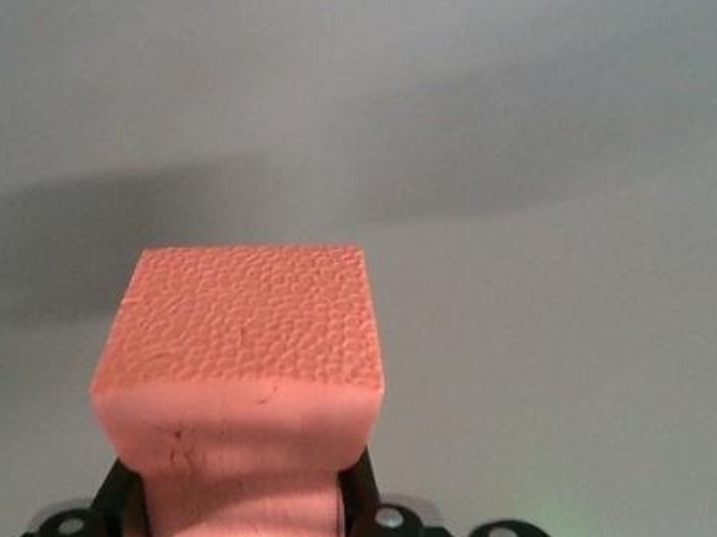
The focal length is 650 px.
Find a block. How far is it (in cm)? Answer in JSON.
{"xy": [238, 383], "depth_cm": 12.3}
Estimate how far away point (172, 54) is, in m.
0.273
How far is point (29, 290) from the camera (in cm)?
32.6
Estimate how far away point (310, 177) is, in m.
0.307
